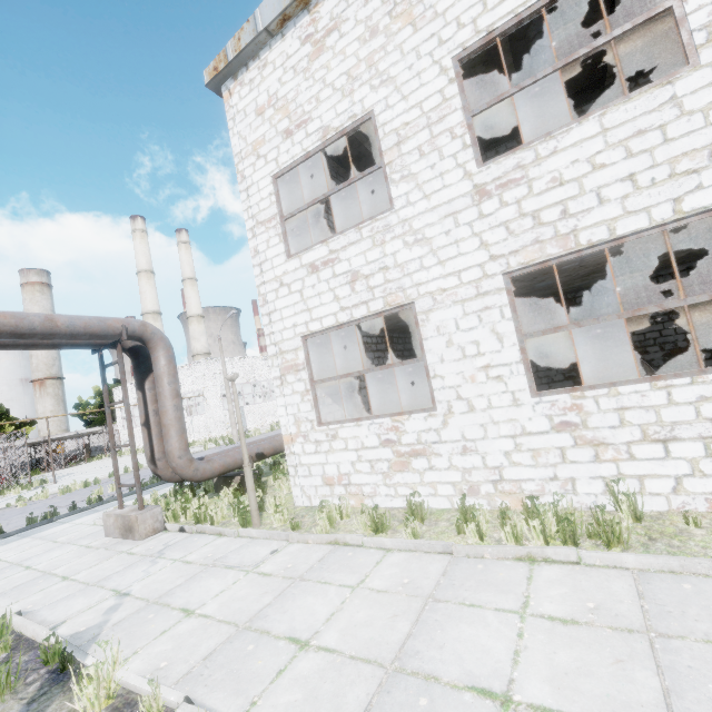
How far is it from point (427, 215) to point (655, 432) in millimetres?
4943

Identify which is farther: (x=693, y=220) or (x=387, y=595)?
(x=693, y=220)

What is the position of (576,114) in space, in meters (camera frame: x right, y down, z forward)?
(8.15, -8.93, 13.13)

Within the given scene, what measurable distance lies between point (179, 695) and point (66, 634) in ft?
9.82

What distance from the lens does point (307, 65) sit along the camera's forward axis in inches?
313

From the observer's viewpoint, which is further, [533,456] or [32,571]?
[32,571]

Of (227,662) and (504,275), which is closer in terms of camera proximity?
(227,662)

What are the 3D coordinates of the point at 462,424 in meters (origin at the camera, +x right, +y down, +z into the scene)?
(1.91, 1.23, 6.39)

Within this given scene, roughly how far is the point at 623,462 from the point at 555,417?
1036mm

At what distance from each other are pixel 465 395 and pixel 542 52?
11799mm

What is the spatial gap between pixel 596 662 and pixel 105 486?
21.5 metres

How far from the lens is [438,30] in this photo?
21.0 ft

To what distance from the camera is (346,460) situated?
25.3ft

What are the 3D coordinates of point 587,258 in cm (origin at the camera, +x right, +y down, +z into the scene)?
(541, -227, 830)

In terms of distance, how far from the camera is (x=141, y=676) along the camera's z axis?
371 cm

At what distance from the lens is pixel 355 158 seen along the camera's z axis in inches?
536

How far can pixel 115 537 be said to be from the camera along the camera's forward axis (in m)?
8.78

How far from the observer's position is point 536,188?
18.6 ft

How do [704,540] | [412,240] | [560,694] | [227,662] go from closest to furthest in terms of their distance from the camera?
[560,694] < [227,662] < [704,540] < [412,240]

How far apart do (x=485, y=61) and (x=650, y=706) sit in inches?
561

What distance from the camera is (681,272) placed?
38.6ft

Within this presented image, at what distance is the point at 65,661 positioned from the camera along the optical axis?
406 cm

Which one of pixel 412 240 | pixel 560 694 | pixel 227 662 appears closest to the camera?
pixel 560 694
